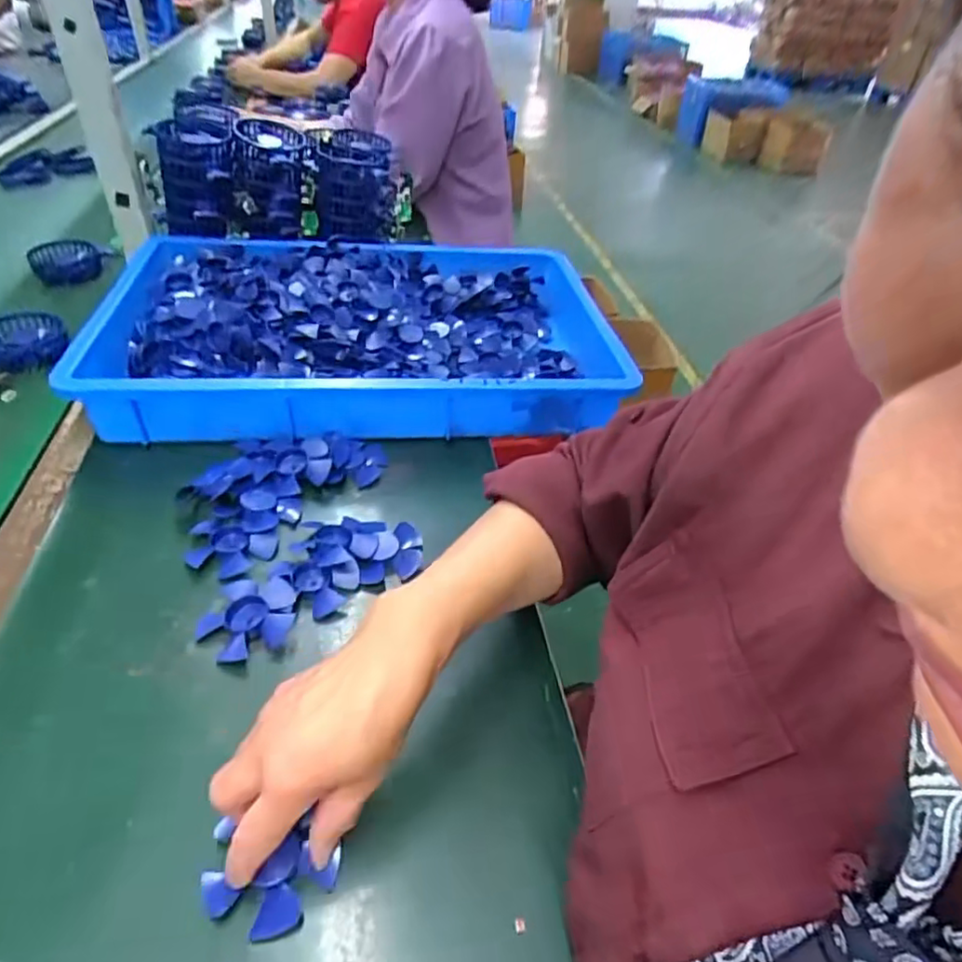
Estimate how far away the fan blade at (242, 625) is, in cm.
46.2
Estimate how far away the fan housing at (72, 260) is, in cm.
90.8
